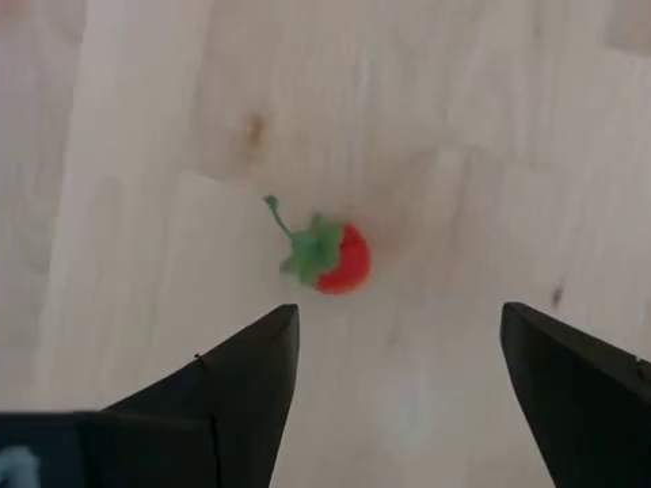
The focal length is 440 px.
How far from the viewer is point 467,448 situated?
0.175 meters

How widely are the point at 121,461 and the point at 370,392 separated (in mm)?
147

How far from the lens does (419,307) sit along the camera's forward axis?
0.170 metres

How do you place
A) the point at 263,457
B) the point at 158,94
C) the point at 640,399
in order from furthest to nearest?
the point at 158,94, the point at 263,457, the point at 640,399

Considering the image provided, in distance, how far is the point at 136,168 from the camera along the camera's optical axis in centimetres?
17.8

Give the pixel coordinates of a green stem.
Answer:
(327, 254)

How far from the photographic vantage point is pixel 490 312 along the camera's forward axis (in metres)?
0.167

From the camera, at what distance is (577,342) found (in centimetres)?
7.7

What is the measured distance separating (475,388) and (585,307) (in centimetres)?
5.3

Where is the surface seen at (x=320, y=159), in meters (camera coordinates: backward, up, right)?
(-0.168, 0.032, -0.001)

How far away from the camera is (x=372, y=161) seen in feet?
0.543

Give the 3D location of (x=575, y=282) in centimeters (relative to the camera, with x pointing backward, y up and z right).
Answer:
(-16.1, -1.5, 9.6)

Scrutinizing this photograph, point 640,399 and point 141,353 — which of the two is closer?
point 640,399

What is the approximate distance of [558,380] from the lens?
77 mm

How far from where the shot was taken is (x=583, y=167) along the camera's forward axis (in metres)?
0.155

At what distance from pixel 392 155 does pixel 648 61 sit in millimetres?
97

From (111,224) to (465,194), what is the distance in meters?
0.141

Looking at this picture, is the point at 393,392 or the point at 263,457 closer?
the point at 263,457
